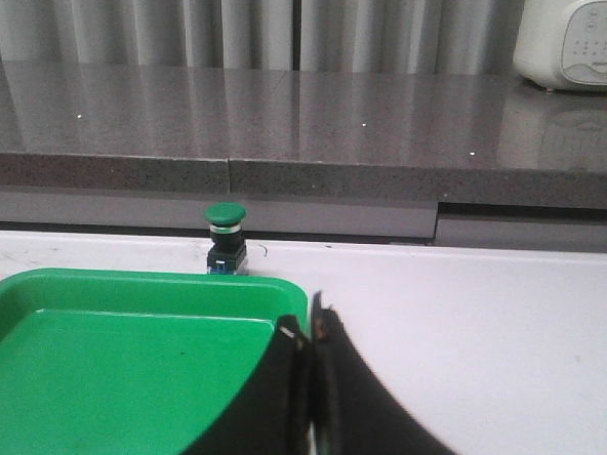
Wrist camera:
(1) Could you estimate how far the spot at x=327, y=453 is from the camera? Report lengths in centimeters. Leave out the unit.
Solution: 6.8
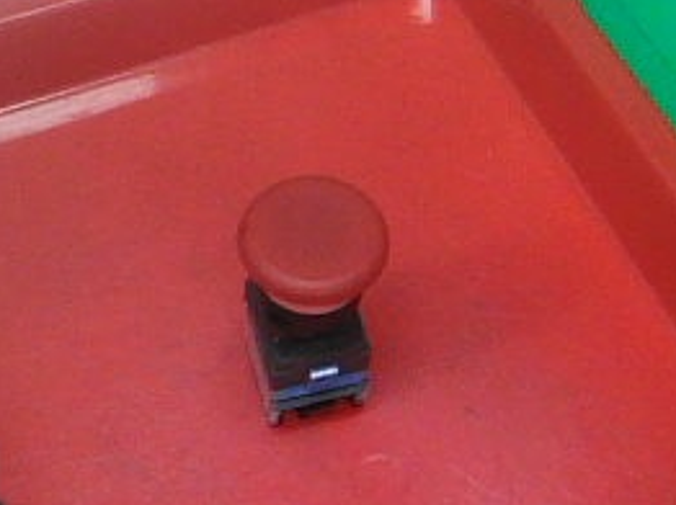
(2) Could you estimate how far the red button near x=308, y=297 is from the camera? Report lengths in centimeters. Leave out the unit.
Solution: 31.0
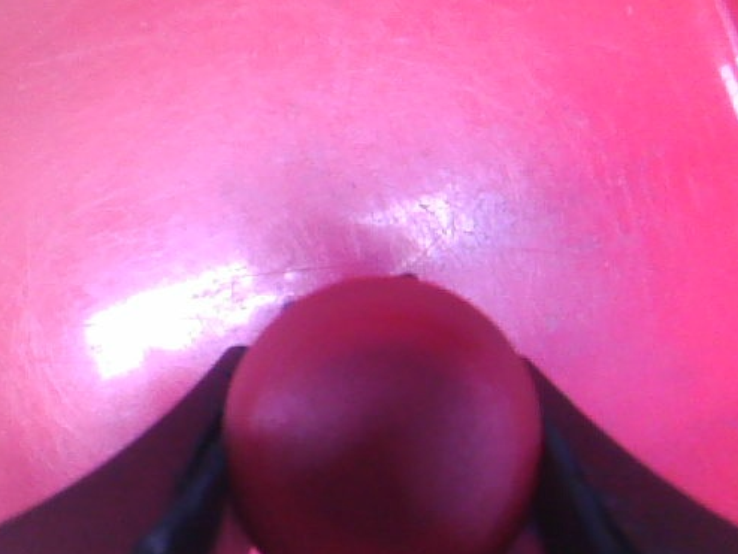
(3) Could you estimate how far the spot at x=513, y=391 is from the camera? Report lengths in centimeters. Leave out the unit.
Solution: 9.5
